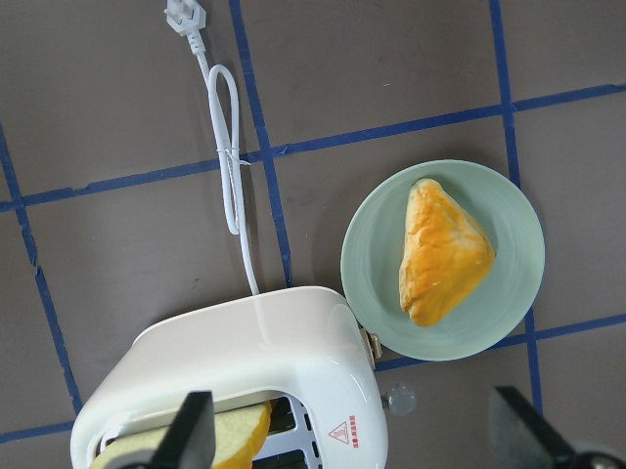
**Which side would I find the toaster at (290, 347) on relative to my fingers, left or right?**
Left

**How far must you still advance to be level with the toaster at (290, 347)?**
16.1 centimetres

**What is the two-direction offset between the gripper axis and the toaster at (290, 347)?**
Left 3.1 centimetres, then down 3.7 centimetres

